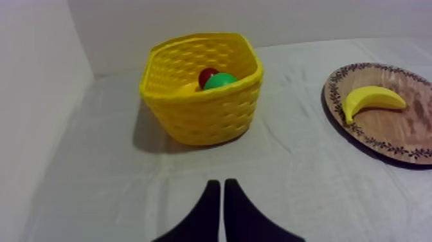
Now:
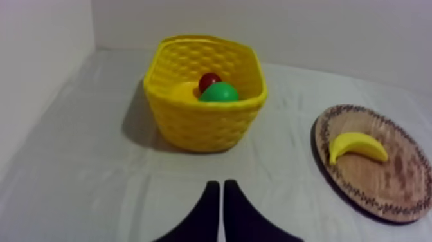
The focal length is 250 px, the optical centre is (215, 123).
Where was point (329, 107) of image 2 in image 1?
[333, 71]
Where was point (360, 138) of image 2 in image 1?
[371, 90]
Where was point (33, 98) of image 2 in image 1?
[42, 136]
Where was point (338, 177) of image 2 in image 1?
[359, 135]
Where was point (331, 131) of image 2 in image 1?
[341, 93]
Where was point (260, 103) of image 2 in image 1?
[258, 80]
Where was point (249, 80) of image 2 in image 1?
[245, 63]
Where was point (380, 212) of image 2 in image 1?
[412, 158]
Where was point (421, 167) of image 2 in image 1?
out of view
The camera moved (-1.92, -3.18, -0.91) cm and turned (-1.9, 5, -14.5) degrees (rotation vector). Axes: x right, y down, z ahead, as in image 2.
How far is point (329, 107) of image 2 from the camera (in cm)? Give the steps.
Match in image 1: (333, 71)
Lens distortion: too large to triangulate
Depth by eye: about 53.4 cm
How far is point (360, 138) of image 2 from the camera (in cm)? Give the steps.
Match in image 1: (371, 90)
Lens distortion: too large to triangulate
Depth by eye: about 41.1 cm
